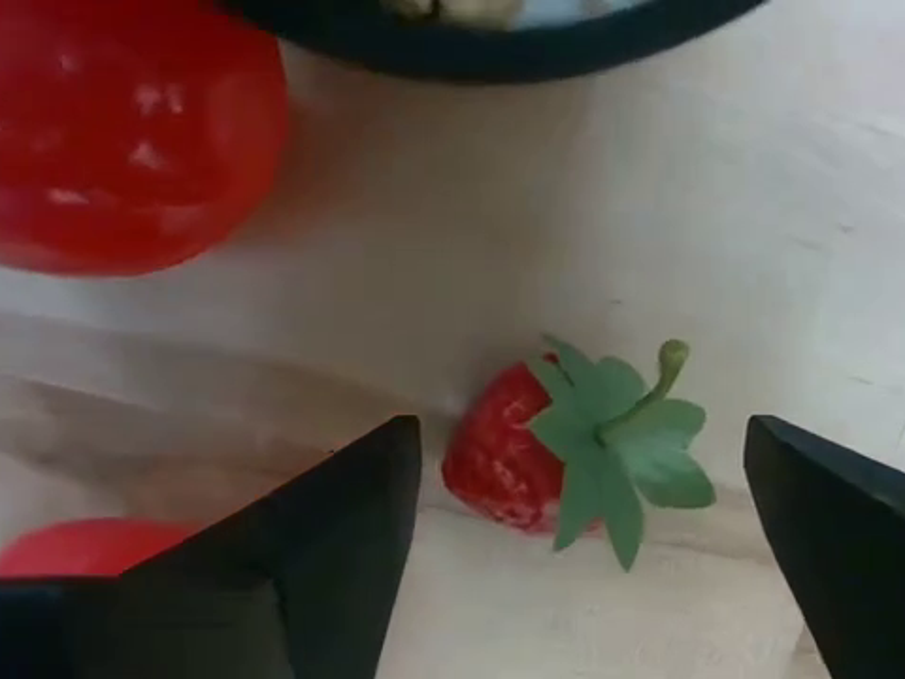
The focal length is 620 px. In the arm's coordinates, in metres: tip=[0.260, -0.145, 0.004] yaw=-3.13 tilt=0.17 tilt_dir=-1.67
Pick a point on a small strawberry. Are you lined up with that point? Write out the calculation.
Small strawberry: at (555, 453)
Spot straight below the gripper: (601, 443)
Offset right in the image ≈ -0.009 m
Offset up in the image ≈ -0.001 m
Image right, in the arm's axes = (cos(yaw), sin(yaw)) = (cos(-3.13), sin(-3.13)) = (-1.000, -0.012)
Image up, in the arm's axes = (-sin(yaw), cos(yaw)) = (0.012, -1.000)
Move = offset right × image right + offset up × image up = -0.009 × (-1.000, -0.012) + (-0.001) × (0.012, -1.000) = (0.009, 0.001) m
Target = tip + move = (0.260, -0.145) + (0.009, 0.001) = (0.269, -0.144) m
Length of the move = √(0.009² + 0.001²) = 0.009 m
Lined up (within 0.02 m)? 0.009 < 0.02, so yes
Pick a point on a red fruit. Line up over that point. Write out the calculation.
Red fruit: at (102, 121)
Spot straight below the gripper: (601, 443)
Offset right in the image ≈ -0.063 m
Offset up in the image ≈ 0.051 m
Image right, in the arm's axes = (cos(yaw), sin(yaw)) = (cos(-3.13), sin(-3.13)) = (-1.000, -0.012)
Image up, in the arm's axes = (-sin(yaw), cos(yaw)) = (0.012, -1.000)
Move = offset right × image right + offset up × image up = -0.063 × (-1.000, -0.012) + 0.051 × (0.012, -1.000) = (0.064, -0.050) m
Target = tip + move = (0.260, -0.145) + (0.064, -0.050) = (0.324, -0.195) m
Length of the move = √(0.064² + (-0.050)²) = 0.081 m
Lined up already (within 0.02 m)? 0.081 ≥ 0.02, so no
